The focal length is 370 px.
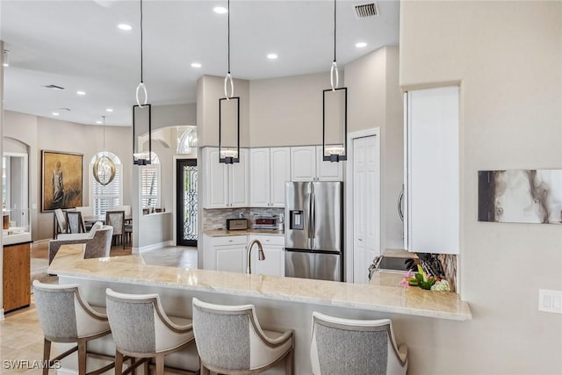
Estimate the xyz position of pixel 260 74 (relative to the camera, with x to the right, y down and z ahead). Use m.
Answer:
(-0.33, -1.81, 5.95)

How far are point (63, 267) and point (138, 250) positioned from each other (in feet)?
19.9

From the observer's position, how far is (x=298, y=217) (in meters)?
5.51

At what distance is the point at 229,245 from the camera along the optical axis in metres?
5.77

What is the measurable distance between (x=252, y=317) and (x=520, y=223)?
146 cm

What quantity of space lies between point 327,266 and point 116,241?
687cm

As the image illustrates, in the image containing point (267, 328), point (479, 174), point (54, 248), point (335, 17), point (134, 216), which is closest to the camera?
point (479, 174)

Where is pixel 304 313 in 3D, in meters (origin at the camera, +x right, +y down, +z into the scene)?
(0.15, 0.80, 2.37)

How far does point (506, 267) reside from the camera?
6.19 ft

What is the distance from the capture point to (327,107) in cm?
575

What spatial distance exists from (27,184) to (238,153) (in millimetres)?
6428

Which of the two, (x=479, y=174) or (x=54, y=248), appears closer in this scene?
(x=479, y=174)

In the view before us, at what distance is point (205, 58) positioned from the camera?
5.20 metres

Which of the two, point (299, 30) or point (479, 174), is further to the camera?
point (299, 30)

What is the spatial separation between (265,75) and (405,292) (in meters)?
4.63

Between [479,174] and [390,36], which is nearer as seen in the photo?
[479,174]

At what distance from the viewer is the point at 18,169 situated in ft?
29.9

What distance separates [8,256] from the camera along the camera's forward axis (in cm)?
473

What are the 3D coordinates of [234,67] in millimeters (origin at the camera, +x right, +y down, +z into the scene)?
(-692, -1807, 5582)

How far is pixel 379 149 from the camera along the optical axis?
4652 mm

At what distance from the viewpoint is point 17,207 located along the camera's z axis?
9.09m

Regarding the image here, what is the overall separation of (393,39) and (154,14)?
2726mm

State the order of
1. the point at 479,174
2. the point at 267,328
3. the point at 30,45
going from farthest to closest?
the point at 30,45, the point at 267,328, the point at 479,174
